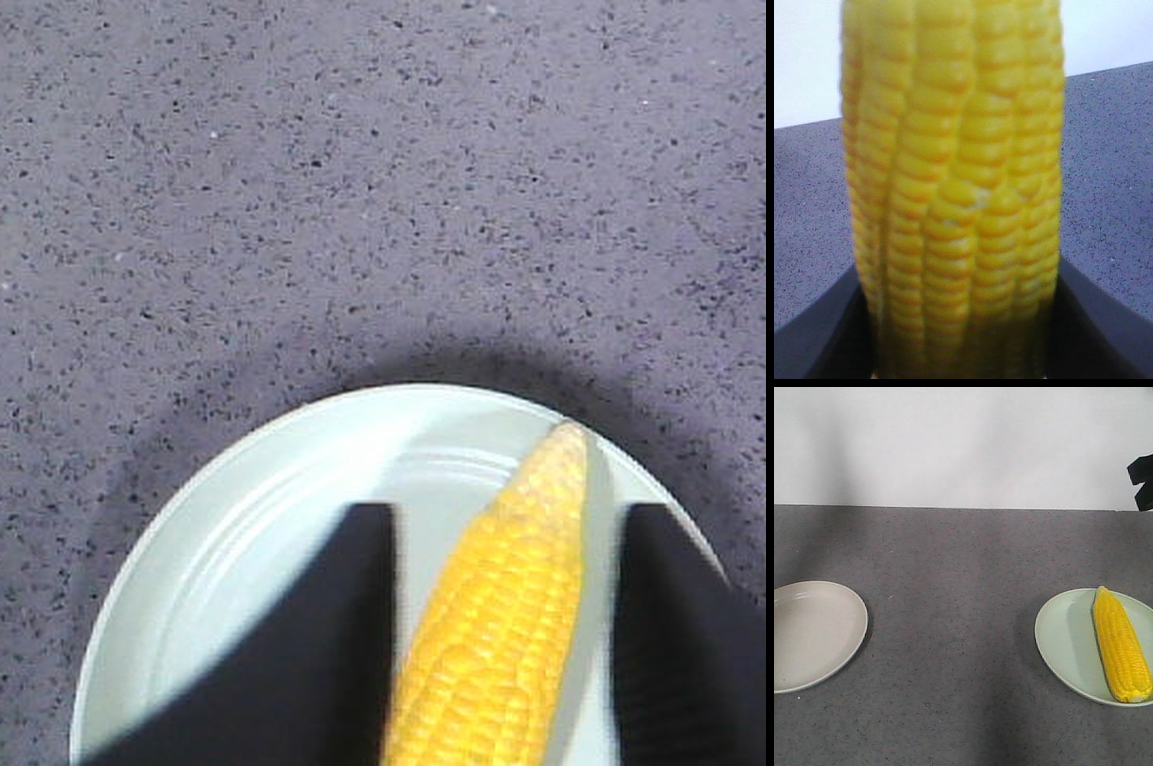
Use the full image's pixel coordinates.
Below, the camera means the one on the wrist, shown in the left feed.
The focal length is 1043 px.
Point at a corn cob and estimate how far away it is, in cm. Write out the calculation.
Pixel: (496, 657)
Opposite edges: (415, 631), (565, 666)
Size in pixels = √((565 - 415)² + (666 - 631)²) = 154 px
Actual size ≈ 4.2 cm
Depth = focal length × actual size / size in pixels = 1043 × 4.2 / 154 = 28.4 cm
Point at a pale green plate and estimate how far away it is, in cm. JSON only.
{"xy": [240, 565], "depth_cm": 32.6}
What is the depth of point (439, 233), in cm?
35.6
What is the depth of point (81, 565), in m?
0.338
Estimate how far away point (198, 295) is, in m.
0.356
